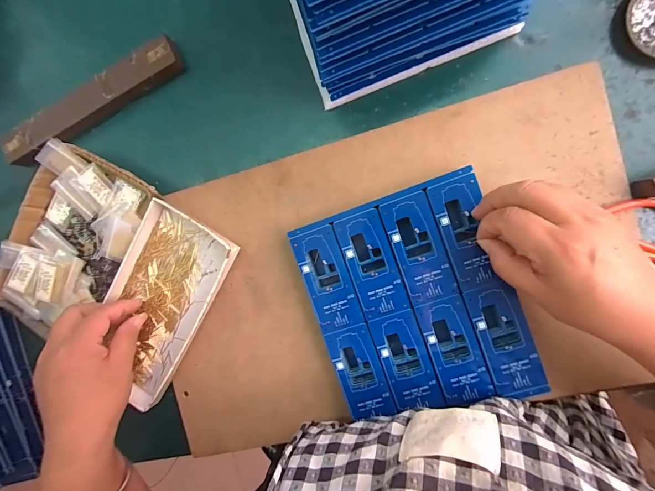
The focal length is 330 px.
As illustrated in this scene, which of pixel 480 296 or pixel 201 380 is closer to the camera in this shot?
pixel 480 296

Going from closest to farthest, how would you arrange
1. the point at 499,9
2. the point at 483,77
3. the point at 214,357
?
the point at 499,9 → the point at 483,77 → the point at 214,357

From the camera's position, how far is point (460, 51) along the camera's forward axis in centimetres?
27.1

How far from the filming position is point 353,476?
20.0 centimetres

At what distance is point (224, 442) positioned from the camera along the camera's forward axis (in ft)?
1.068

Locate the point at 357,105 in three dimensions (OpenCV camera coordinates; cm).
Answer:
(2.7, -12.6, 29.3)

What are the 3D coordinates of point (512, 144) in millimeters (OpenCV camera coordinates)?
(154, -85, 271)

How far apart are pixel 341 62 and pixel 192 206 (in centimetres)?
18.8

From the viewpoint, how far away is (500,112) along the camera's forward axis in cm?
27.1

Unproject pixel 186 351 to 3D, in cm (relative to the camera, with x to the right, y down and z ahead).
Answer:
(-14.1, 10.6, 32.5)

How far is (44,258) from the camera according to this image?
324 mm

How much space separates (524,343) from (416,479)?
142 mm

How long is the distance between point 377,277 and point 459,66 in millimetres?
192

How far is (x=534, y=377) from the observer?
26.1 cm

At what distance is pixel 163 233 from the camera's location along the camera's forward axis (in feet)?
1.048

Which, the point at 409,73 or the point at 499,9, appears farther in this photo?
the point at 409,73

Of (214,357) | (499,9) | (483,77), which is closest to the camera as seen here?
(499,9)

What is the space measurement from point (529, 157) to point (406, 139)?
101 mm

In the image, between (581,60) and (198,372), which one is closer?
(581,60)

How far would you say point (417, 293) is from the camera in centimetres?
27.2

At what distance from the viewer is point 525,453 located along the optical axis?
0.191 metres

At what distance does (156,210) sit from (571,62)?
0.381 metres

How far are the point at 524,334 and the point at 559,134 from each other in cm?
16.5
